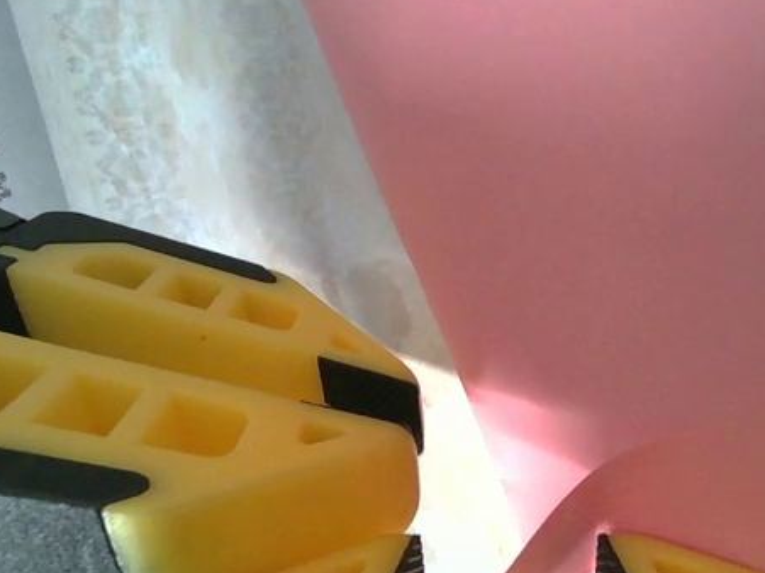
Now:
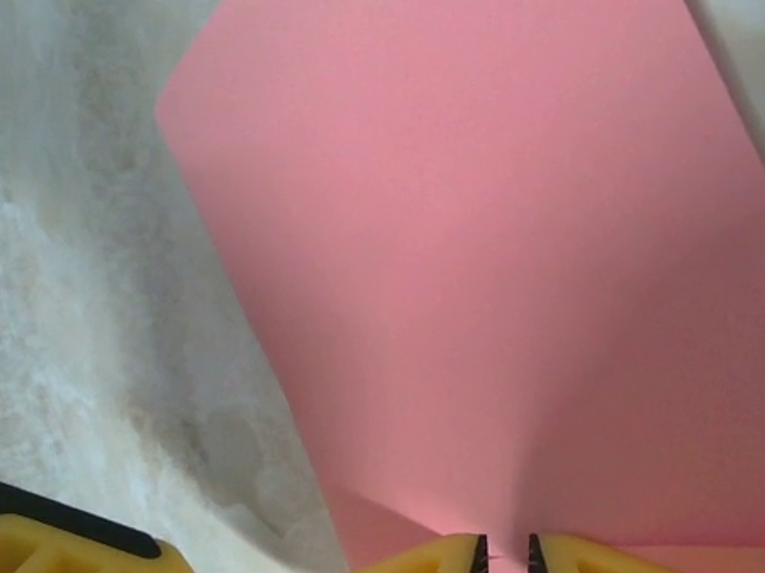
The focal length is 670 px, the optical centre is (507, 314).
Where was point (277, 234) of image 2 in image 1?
[431, 44]
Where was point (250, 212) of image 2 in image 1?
[397, 19]
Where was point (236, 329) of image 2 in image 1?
[380, 169]
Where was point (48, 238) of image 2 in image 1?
[182, 80]
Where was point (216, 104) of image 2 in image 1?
out of view
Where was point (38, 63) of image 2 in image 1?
out of view
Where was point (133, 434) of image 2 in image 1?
hidden
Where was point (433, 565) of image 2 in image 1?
on the gripper
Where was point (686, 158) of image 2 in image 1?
out of view
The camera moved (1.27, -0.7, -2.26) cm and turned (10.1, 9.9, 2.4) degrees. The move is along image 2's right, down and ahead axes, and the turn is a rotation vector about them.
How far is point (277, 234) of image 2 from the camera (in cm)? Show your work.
Same point in image 1: (431, 44)
Lens distortion: small
Corrected for the turn = (431, 44) rotated by (-10.1, -9.9, -2.4) degrees = (309, 172)
Parallax in y = 172 − 234 = -62 px
Pixels from centre = 172 − 314 = -142 px
Depth = (focal length × move down − pixels from centre × move ahead) ÷ parallax = (670 × (-0.7) − (-142) × (-2.26)) ÷ (-62) = (-469 − 320.92) ÷ (-62) = -789.92 ÷ (-62) = 12.7 cm
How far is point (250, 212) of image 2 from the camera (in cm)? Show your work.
Same point in image 1: (397, 19)
Lens distortion: small
Corrected for the turn = (397, 19) rotated by (-10.1, -9.9, -2.4) degrees = (274, 149)
Parallax in y = 149 − 212 = -63 px
Pixels from centre = 149 − 314 = -165 px
Depth = (focal length × move down − pixels from centre × move ahead) ÷ parallax = (670 × (-0.7) − (-165) × (-2.26)) ÷ (-63) = (-469 − 372.9) ÷ (-63) = -841.9 ÷ (-63) = 13.4 cm
